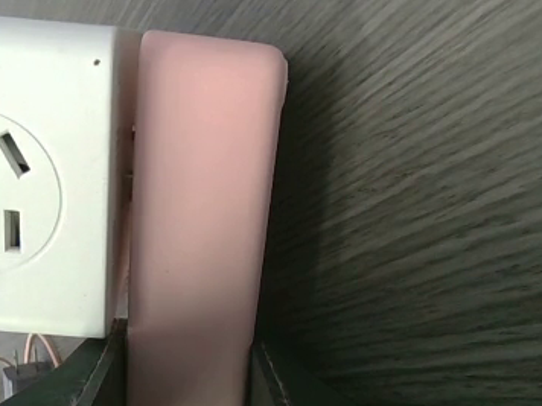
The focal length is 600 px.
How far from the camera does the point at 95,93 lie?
98 millimetres

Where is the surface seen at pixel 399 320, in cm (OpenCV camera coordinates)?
(2.5, 2.3, 11.7)

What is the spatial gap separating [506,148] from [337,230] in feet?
0.139

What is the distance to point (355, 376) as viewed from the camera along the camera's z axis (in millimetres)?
128

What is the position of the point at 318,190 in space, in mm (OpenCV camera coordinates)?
(10, -2, 136)

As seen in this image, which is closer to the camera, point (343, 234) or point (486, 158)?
point (486, 158)

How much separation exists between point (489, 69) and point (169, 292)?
0.069 metres

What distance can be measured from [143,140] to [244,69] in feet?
0.073

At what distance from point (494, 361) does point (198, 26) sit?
12.4 centimetres

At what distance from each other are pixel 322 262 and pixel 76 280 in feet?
0.182

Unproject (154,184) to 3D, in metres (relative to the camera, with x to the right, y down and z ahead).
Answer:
(-0.022, -0.003, 0.112)

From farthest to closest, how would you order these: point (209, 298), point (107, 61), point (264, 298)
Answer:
point (264, 298), point (209, 298), point (107, 61)

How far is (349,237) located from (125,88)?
55mm

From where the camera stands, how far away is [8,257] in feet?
0.341

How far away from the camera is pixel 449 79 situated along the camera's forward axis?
0.107 meters

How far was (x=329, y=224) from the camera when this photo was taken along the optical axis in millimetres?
133

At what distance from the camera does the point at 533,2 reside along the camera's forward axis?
9.4cm

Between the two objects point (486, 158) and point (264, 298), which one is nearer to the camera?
point (486, 158)

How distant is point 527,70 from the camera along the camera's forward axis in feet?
0.313

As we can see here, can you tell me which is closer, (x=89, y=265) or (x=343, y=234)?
(x=89, y=265)

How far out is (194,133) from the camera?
0.362 feet

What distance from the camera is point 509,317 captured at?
0.098 metres

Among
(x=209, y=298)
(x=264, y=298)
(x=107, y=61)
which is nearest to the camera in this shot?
(x=107, y=61)
